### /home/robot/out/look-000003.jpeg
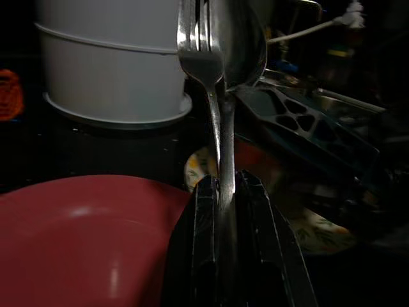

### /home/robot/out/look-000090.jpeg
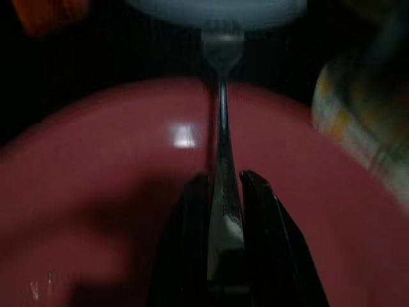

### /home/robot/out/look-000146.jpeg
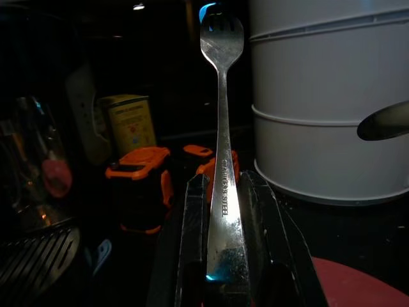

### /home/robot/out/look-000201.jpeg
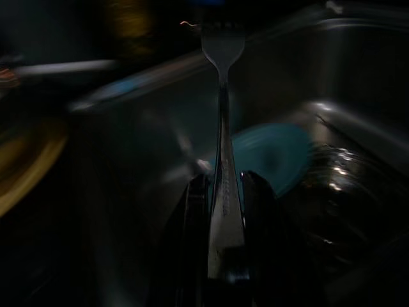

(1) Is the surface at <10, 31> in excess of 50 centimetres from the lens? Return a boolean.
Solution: false
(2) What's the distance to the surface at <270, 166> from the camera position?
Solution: 42.7 centimetres
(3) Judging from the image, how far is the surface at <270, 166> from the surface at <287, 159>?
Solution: 3.0 centimetres
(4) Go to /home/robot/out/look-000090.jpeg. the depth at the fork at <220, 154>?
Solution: 11.9 centimetres
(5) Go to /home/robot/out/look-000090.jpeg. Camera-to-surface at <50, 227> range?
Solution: 11.6 centimetres
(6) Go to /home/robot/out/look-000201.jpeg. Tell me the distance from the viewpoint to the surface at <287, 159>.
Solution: 41.6 centimetres
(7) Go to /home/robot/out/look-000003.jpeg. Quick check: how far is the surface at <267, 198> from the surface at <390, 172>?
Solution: 7.6 centimetres
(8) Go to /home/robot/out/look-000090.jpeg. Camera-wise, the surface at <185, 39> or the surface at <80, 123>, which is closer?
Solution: the surface at <80, 123>
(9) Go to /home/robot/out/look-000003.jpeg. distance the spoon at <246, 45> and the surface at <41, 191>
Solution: 18.0 centimetres
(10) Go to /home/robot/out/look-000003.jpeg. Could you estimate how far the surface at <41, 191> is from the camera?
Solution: 19.6 centimetres
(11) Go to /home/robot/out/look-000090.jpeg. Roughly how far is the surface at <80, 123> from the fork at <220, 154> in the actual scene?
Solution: 7.8 centimetres
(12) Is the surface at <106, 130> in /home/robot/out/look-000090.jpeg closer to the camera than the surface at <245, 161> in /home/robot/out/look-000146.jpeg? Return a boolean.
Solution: true
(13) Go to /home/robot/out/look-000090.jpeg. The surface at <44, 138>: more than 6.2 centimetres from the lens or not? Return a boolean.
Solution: true
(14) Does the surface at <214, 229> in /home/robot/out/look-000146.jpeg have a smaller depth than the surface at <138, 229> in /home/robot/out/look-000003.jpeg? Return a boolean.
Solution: true
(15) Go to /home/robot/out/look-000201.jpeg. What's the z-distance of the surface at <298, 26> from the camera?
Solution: 48.0 centimetres
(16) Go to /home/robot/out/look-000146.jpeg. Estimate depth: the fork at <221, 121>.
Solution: 12.1 centimetres
